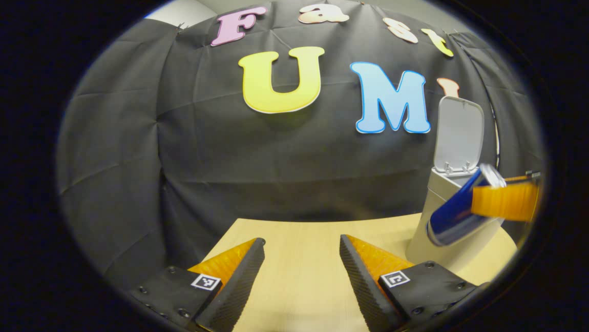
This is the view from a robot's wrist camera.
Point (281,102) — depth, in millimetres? approximately 565 millimetres
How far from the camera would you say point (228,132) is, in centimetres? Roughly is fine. approximately 61 centimetres
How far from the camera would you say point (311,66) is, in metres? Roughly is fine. approximately 0.53 metres
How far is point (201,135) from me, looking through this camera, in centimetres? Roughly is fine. approximately 62 centimetres
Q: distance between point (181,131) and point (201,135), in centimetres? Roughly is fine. approximately 13 centimetres
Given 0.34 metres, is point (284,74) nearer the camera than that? nope
